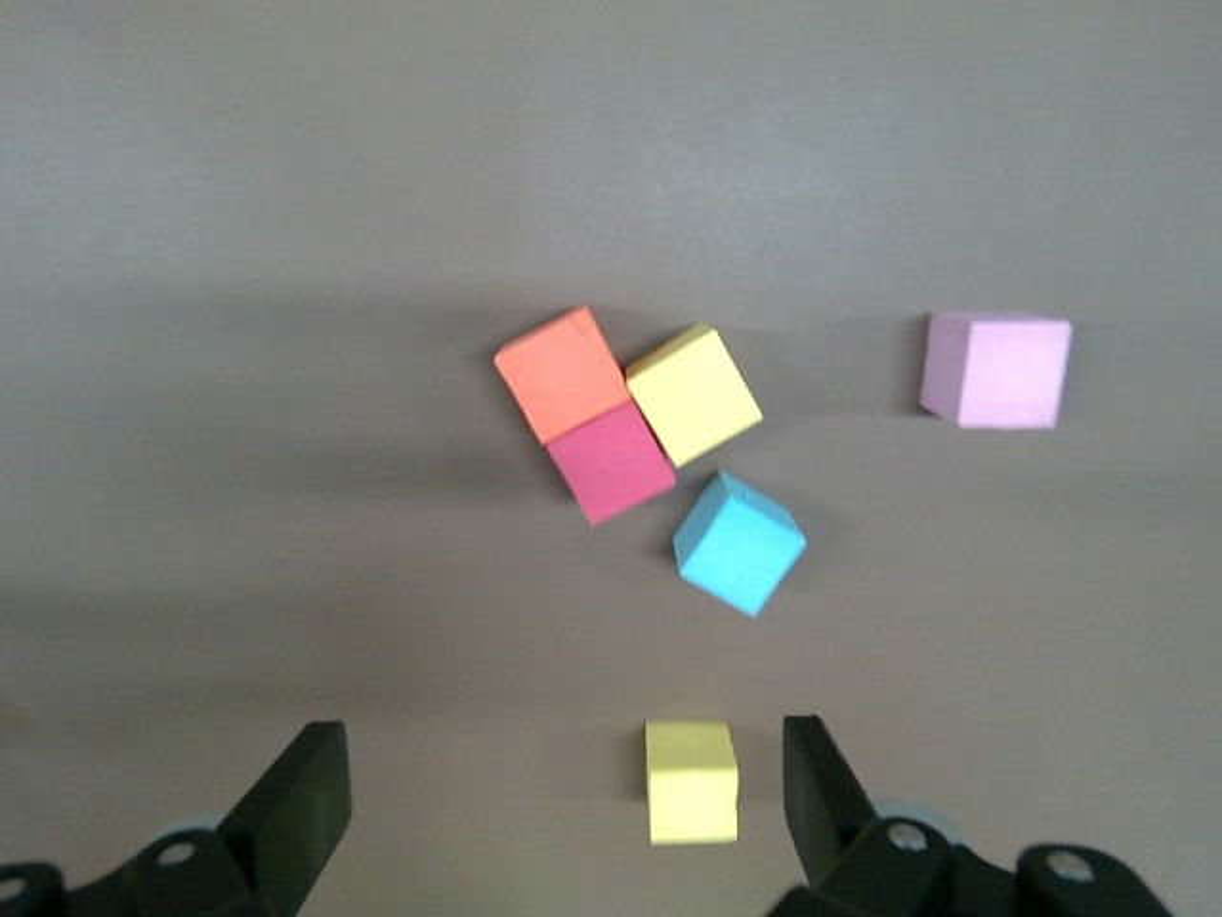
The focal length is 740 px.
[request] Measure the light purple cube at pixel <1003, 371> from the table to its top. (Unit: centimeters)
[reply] 5.7cm
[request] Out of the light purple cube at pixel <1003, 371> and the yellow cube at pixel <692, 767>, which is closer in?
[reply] the light purple cube
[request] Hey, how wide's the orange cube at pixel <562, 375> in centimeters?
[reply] 6.2cm
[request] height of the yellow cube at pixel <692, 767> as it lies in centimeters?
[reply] 5.4cm
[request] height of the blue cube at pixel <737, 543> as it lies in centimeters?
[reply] 5.9cm
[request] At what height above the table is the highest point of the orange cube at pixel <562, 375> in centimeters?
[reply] 5.9cm
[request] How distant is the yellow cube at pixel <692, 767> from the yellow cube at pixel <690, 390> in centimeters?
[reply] 27.6cm
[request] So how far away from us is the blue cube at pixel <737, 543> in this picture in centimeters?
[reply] 46.8cm
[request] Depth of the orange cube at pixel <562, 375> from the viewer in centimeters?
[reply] 43.9cm
